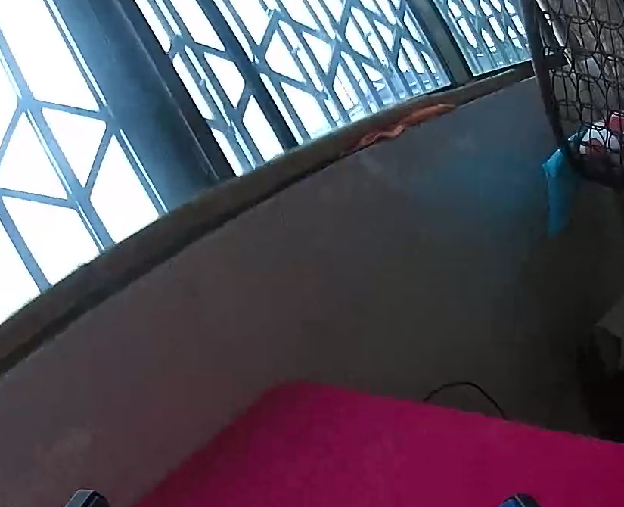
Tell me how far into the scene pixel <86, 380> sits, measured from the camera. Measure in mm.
570
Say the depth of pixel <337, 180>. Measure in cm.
85.3
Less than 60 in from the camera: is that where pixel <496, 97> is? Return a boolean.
true
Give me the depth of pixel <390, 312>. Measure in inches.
35.5
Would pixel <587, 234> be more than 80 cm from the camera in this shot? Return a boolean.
true
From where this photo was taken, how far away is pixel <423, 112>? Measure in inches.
41.5
